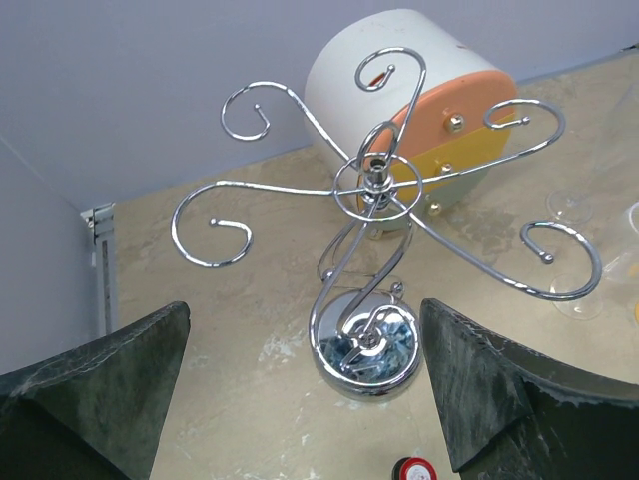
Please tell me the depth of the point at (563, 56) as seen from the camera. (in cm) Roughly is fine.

Close to 78 cm.

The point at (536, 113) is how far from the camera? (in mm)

It's 723 mm away.

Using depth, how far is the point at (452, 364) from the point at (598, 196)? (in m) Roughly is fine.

Estimated: 0.65 m.

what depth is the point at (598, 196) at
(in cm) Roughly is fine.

The camera is 62 cm from the point at (598, 196).

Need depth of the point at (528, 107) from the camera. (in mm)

Around 732 mm.

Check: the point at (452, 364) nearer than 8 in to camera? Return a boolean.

True

